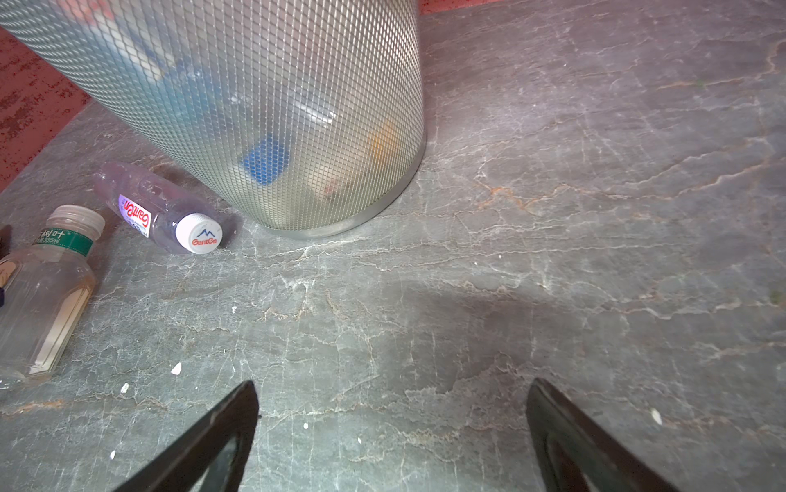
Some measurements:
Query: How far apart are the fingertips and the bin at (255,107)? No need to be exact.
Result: 0.15 m
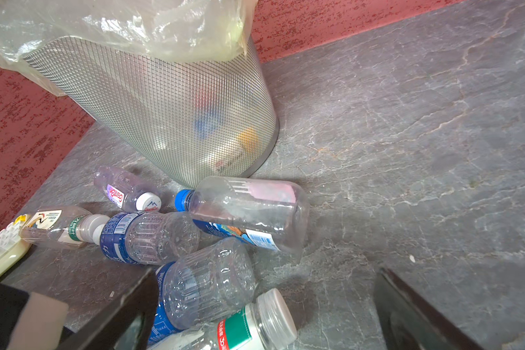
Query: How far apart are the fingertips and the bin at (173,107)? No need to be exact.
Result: 0.20 m
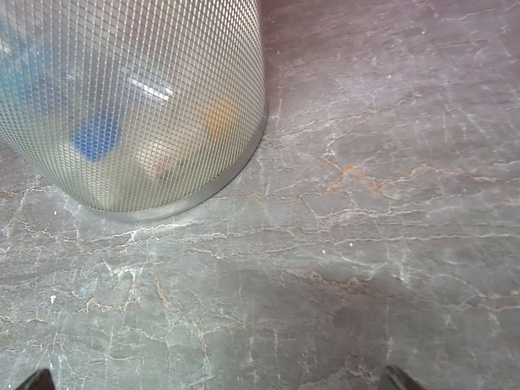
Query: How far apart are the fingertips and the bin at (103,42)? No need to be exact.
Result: 0.15 m
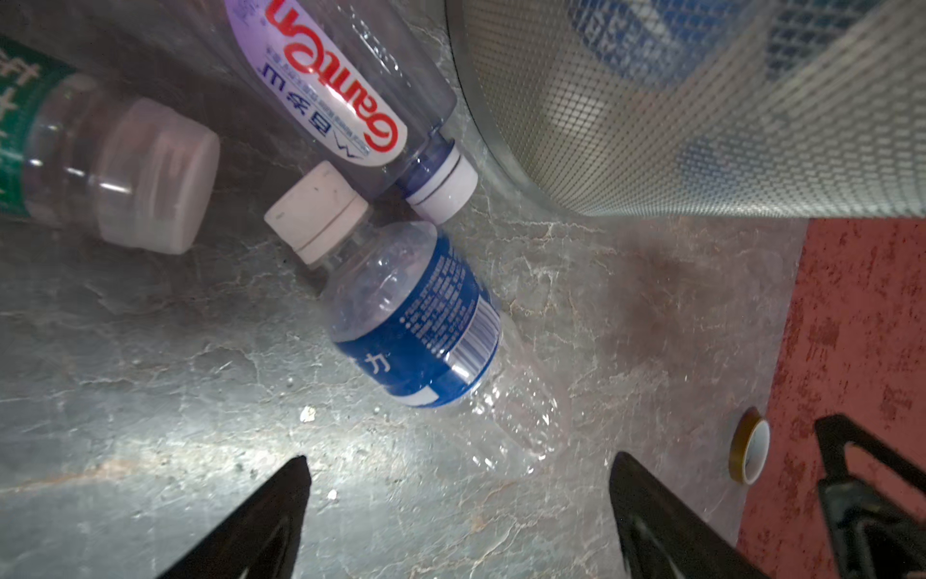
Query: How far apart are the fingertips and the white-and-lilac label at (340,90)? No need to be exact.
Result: 0.12 m
